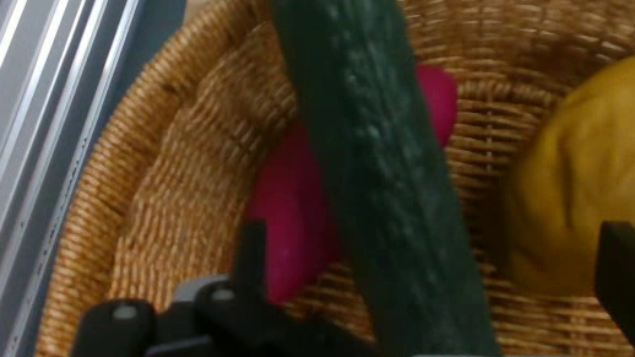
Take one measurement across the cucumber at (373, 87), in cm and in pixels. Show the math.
True size ≈ 3.6 cm
Opposite edges: (299, 110), (414, 76)
Size in pixels = √((414 - 299)² + (110 - 76)²) = 120 px
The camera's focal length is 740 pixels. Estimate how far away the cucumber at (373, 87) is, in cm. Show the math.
Distance from the camera = focal length · true size / size in pixels = 740 · 3.6 / 120 = 22.2 cm
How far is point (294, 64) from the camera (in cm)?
22.5
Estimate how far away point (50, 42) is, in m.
0.371
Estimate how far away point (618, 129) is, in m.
0.225
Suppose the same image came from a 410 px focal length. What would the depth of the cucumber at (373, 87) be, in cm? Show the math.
Distance from the camera = focal length · true size / size in pixels = 410 · 3.6 / 120 = 12.3 cm
